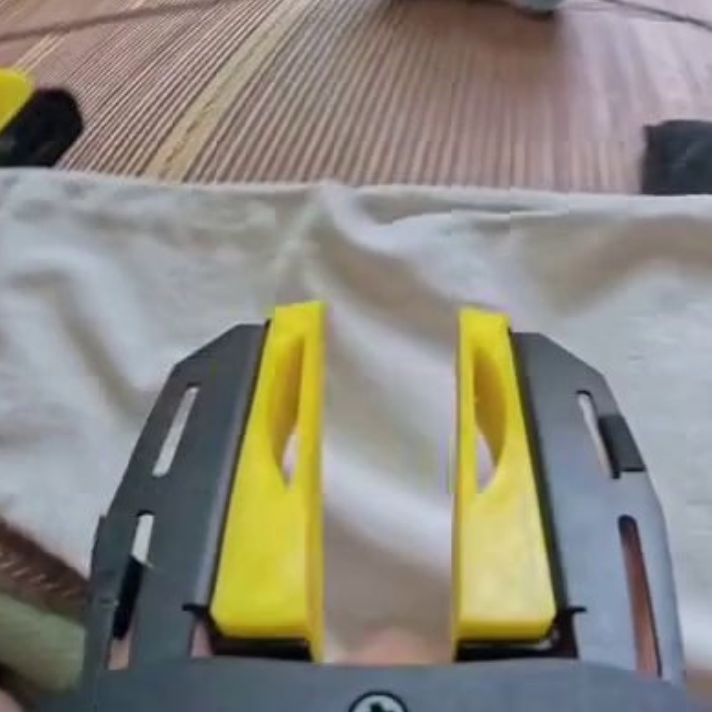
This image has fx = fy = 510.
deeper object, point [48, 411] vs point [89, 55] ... point [89, 55]
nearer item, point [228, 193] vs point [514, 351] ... point [514, 351]
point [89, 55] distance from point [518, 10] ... 547 mm
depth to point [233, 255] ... 314 mm
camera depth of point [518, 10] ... 487 mm
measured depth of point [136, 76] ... 489 mm
